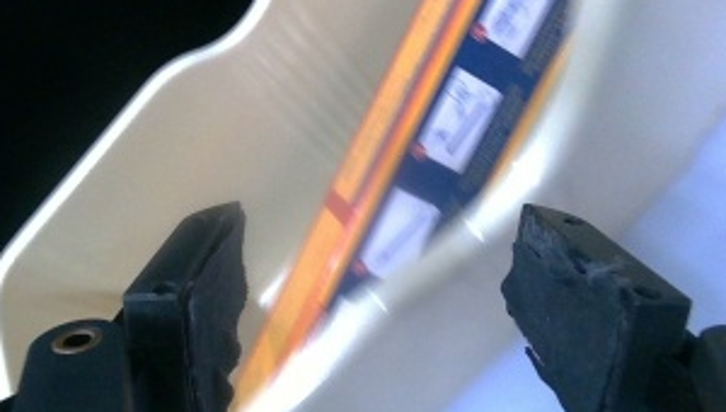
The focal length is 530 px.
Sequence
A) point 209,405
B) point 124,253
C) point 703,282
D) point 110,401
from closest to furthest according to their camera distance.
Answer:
1. point 110,401
2. point 209,405
3. point 703,282
4. point 124,253

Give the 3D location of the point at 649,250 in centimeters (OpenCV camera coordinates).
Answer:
(13.5, 2.1, 25.7)

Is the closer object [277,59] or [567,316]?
[567,316]

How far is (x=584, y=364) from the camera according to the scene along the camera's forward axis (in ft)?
0.263

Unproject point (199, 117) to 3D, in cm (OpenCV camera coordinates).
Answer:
(-8.0, -4.3, 25.3)

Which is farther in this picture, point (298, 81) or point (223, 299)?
point (298, 81)

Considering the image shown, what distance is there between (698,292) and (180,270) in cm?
24.4

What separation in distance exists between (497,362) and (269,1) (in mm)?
207

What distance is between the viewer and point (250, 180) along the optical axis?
288mm

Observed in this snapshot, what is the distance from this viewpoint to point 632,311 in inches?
2.80

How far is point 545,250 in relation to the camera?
0.093 m

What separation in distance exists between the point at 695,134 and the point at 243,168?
22.1 cm

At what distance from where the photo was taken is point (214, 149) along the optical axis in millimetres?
266

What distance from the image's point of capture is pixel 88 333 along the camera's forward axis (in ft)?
0.210

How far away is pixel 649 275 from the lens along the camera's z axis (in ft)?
0.250

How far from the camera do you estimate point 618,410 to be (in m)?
0.075

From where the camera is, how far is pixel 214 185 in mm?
276

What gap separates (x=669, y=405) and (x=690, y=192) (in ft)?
0.731

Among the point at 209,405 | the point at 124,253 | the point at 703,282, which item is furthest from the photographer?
the point at 124,253

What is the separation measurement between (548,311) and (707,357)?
0.087 ft

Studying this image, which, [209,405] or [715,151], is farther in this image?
[715,151]

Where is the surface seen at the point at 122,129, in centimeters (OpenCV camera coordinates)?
(-11.1, -3.5, 23.6)

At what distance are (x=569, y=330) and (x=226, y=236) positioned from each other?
2.25 inches
